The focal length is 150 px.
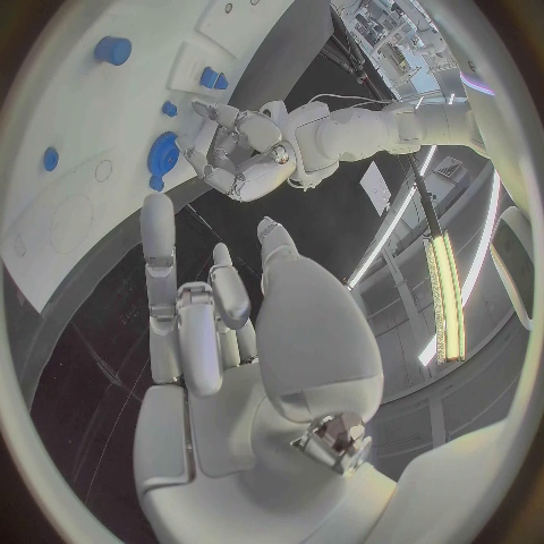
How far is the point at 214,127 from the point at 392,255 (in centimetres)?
290.1

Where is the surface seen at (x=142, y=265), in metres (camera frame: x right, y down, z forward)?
(-0.649, -0.024, 0.640)

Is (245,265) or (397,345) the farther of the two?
(397,345)

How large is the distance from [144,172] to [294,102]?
0.66 m

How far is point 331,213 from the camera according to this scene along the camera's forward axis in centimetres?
95.5

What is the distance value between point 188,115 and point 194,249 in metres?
0.76

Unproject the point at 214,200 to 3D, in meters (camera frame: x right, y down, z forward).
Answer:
(-0.328, -0.363, 0.895)

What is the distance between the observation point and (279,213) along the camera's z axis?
0.95 metres

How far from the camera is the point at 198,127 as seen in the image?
8.80 inches

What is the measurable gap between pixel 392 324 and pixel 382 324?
7.62 inches

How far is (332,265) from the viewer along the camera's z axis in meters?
1.07

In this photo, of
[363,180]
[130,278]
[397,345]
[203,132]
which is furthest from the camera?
[397,345]

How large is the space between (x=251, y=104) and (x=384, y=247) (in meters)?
2.62

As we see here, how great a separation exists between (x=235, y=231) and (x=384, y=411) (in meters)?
2.19

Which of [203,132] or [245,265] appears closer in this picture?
[203,132]

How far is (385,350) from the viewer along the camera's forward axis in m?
1.90

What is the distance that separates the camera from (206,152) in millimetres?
309

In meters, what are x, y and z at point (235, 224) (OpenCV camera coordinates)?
(-0.203, -0.241, 0.959)

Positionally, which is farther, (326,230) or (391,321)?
(391,321)

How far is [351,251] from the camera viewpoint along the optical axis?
3.414 feet

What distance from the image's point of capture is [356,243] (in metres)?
1.02

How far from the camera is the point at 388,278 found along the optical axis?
2.13m

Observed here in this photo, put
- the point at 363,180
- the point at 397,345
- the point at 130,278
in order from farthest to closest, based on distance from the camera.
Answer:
1. the point at 397,345
2. the point at 363,180
3. the point at 130,278
